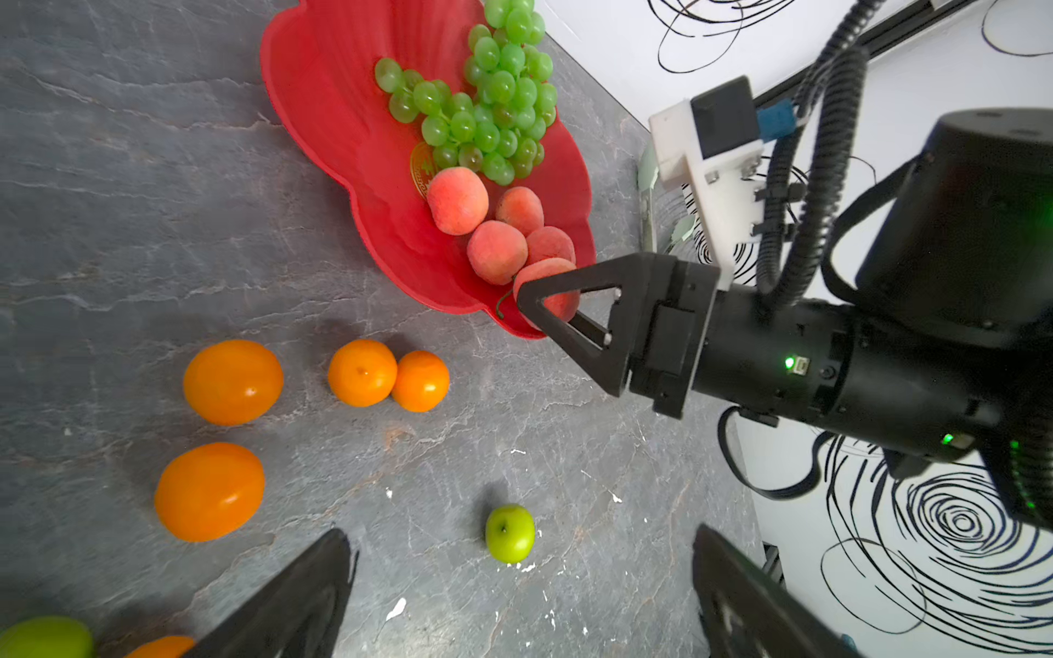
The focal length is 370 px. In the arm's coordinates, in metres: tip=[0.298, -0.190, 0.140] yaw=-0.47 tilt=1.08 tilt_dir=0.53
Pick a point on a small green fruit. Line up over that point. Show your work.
Small green fruit: at (510, 524)
Spot straight below the gripper: (334, 513)
Error right in the picture ≈ 0.097 m
Error up in the picture ≈ -0.009 m
Picture right, in the arm's axes = (cos(yaw), sin(yaw)) = (cos(-0.47), sin(-0.47)) = (0.892, -0.453)
Picture up, in the arm's axes = (-sin(yaw), cos(yaw)) = (0.453, 0.892)
Move = error right × picture right + error up × picture up = 0.097 × (0.892, -0.453) + (-0.009) × (0.453, 0.892) = (0.082, -0.052) m
New position = tip + move = (0.298, -0.190) + (0.082, -0.052) = (0.380, -0.242) m
Distance to move = √(0.082² + (-0.052)²) = 0.097 m
Lined up to begin with (within 0.02 m)? 0.097 ≥ 0.02, so no
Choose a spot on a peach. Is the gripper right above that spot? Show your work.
Peach: at (458, 199)
Spot straight below the gripper: (334, 513)
Error right in the picture ≈ 0.033 m
Error up in the picture ≈ 0.175 m
Picture right, in the arm's axes = (cos(yaw), sin(yaw)) = (cos(-0.47), sin(-0.47)) = (0.892, -0.453)
Picture up, in the arm's axes = (-sin(yaw), cos(yaw)) = (0.453, 0.892)
Move = error right × picture right + error up × picture up = 0.033 × (0.892, -0.453) + 0.175 × (0.453, 0.892) = (0.109, 0.141) m
New position = tip + move = (0.298, -0.190) + (0.109, 0.141) = (0.407, -0.049) m
Distance to move = √(0.109² + 0.141²) = 0.178 m
Lined up (within 0.02 m)? 0.178 ≥ 0.02, so no
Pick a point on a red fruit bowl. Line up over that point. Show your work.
Red fruit bowl: at (327, 39)
Spot straight below the gripper: (334, 513)
Error right in the picture ≈ -0.056 m
Error up in the picture ≈ 0.227 m
Picture right, in the arm's axes = (cos(yaw), sin(yaw)) = (cos(-0.47), sin(-0.47)) = (0.892, -0.453)
Picture up, in the arm's axes = (-sin(yaw), cos(yaw)) = (0.453, 0.892)
Move = error right × picture right + error up × picture up = -0.056 × (0.892, -0.453) + 0.227 × (0.453, 0.892) = (0.053, 0.228) m
New position = tip + move = (0.298, -0.190) + (0.053, 0.228) = (0.351, 0.038) m
Distance to move = √(0.053² + 0.228²) = 0.234 m
Lined up to begin with (within 0.02 m)? 0.234 ≥ 0.02, so no
